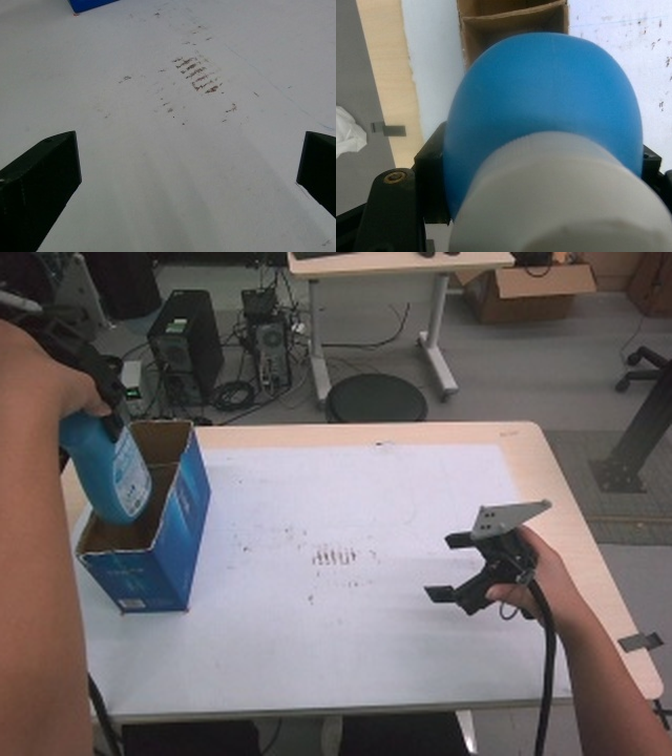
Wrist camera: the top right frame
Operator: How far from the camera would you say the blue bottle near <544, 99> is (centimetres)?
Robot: about 7.6 centimetres
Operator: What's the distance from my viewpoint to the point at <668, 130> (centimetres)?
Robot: about 38.8 centimetres
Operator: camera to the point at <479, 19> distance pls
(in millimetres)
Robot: about 212 millimetres
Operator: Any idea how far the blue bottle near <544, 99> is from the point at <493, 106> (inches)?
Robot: about 0.7 inches
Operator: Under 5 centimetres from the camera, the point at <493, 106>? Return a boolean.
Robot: false
